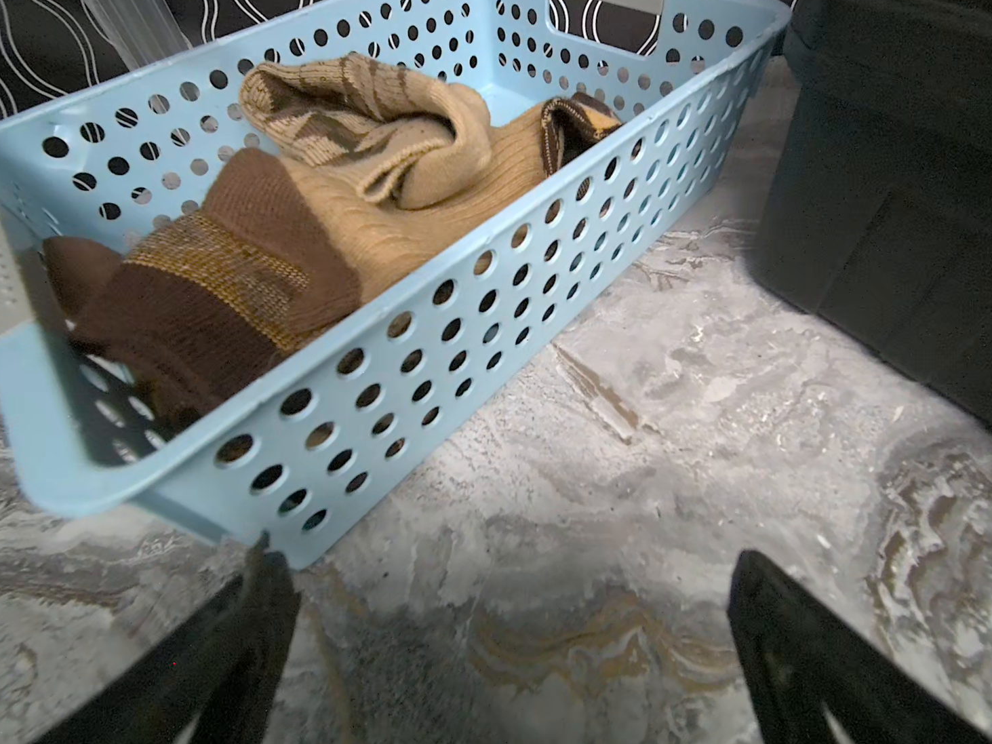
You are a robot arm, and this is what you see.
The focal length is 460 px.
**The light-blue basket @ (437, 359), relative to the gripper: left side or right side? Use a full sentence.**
Aligning the TCP with the light-blue basket @ (437, 359) requires a shift to the left.

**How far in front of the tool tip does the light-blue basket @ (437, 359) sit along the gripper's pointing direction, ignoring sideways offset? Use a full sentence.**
The forward distance from the fingertips along the gripper's pointing direction to the light-blue basket @ (437, 359) is 2.2 inches.

